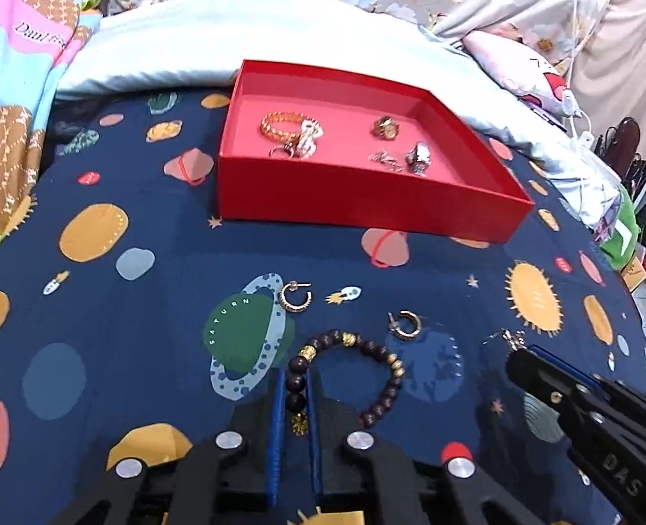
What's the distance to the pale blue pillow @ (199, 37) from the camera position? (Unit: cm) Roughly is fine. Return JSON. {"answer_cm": 42}
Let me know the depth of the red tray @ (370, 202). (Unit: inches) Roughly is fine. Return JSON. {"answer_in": 8}
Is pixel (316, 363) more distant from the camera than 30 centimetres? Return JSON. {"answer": false}
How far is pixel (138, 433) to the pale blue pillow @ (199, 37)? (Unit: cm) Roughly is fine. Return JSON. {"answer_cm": 55}
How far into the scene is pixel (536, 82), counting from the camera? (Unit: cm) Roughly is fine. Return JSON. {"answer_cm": 76}
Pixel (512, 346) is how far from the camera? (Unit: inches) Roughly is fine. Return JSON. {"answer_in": 8}
